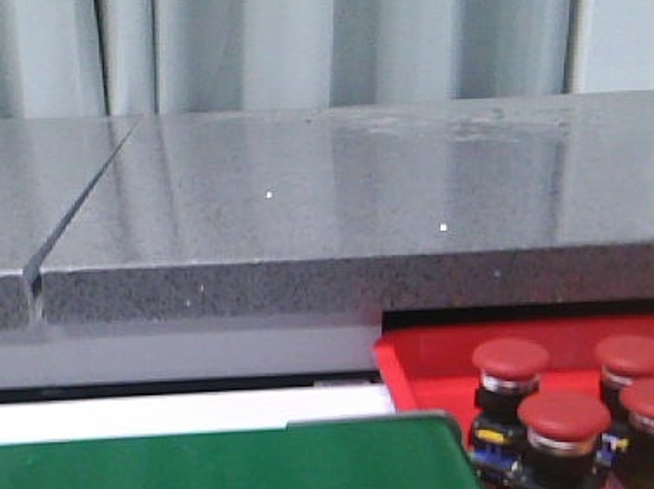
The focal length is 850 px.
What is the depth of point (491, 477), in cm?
43.8
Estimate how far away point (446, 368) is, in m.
0.562
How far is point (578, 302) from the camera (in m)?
0.545
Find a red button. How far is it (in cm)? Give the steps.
Pixel: (562, 415)
Edges: (519, 417), (609, 417)
Size in the image = 609 - 519 = 90 px
Physical size ≈ 3.7 cm
Distance = focal length · physical size / size in the image = 850 · 3.7 / 90 = 34.9 cm
